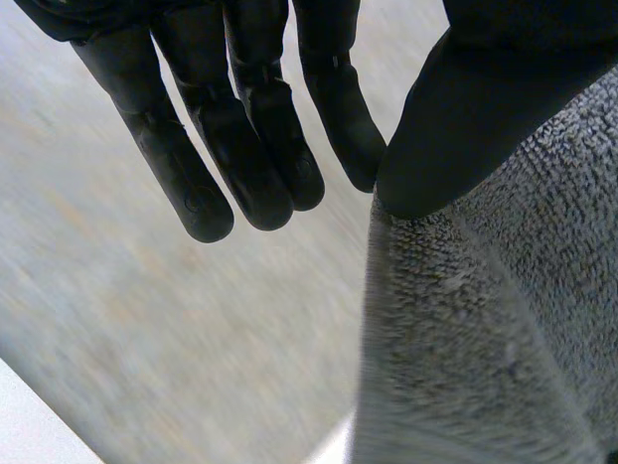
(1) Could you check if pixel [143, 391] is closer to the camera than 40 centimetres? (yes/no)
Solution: no
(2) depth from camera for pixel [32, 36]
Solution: about 65.9 centimetres
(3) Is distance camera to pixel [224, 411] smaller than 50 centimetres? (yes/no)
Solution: no
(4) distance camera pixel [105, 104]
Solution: about 67.1 centimetres
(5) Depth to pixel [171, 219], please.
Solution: about 67.5 centimetres
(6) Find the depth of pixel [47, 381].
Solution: about 62.0 centimetres
